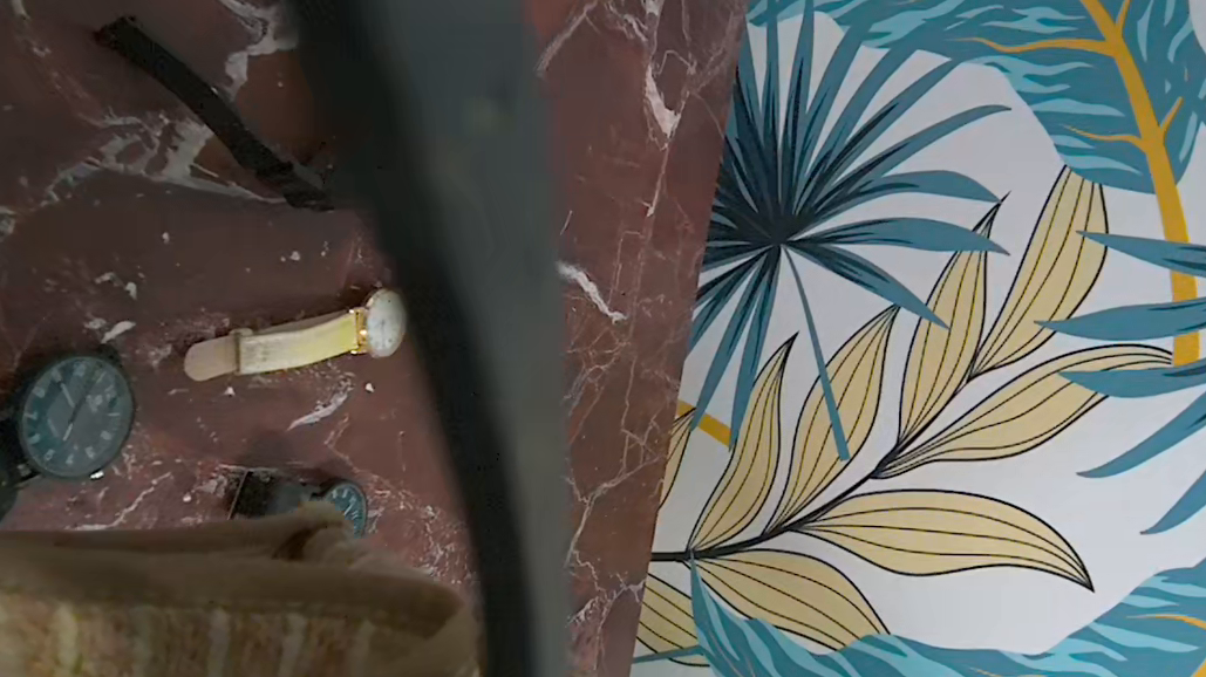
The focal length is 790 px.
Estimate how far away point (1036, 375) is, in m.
0.632
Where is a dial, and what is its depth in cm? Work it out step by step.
Pixel: (77, 407)
Endpoints: (73, 355), (73, 478)
Span in pixels = 478 − 355 = 123 px
Real span ≈ 3.9 cm
Depth = focal length × real span / span in pixels = 790 × 3.9 / 123 = 25.0 cm
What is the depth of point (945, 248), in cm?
67.6
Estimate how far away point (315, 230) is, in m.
0.345
